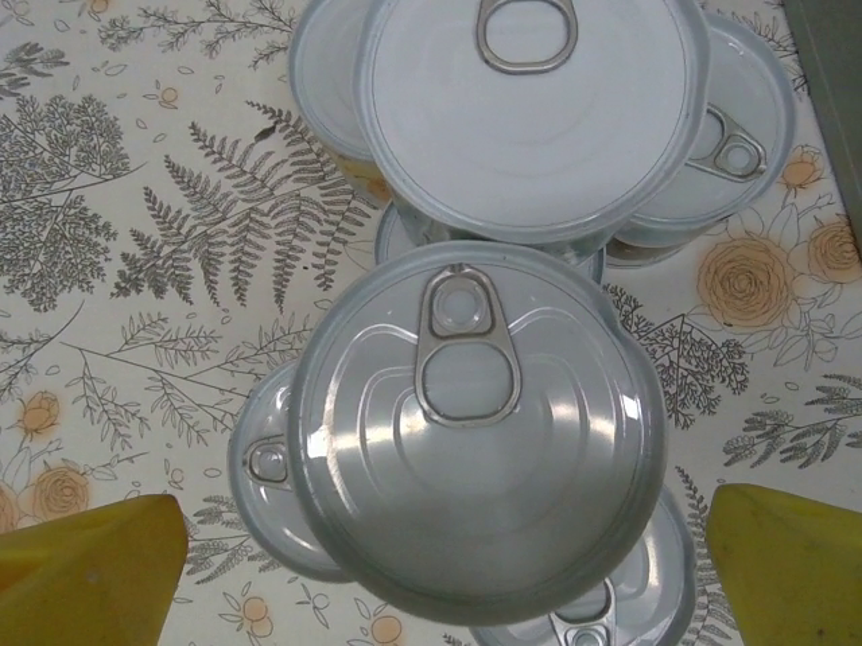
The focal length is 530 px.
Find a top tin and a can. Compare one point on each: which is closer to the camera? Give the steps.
Top tin: pixel (477, 413), depth: about 10.5 cm
Can: pixel (321, 61), depth: about 18.2 cm
Compare the depths: 10.5 < 18.2
Answer: top tin
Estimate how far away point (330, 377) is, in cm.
10.7
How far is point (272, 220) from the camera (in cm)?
24.1
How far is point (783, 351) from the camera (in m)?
0.217
